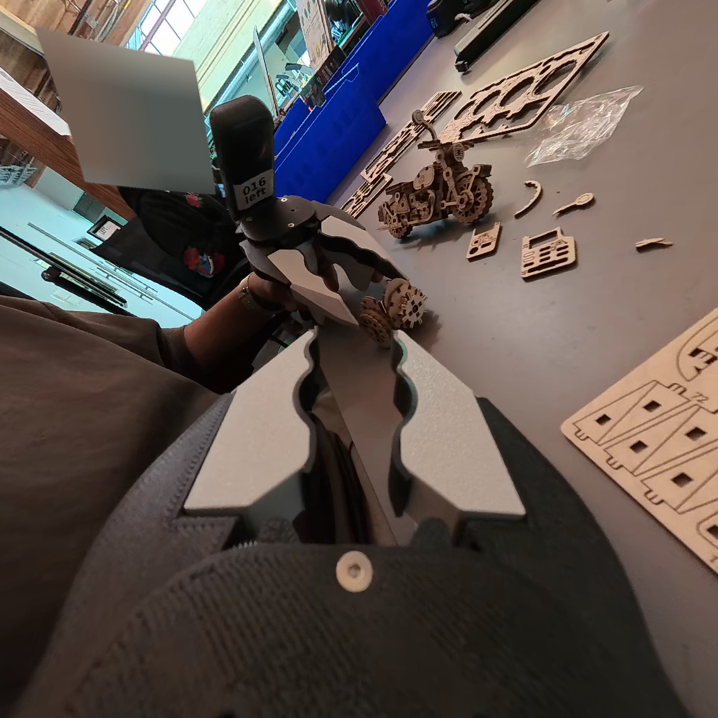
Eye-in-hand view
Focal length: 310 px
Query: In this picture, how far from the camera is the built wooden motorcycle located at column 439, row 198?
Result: 10.5 inches
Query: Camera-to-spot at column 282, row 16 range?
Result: 176.5 inches
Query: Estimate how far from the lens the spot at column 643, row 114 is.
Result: 7.7 inches
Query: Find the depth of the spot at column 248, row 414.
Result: 3.4 inches
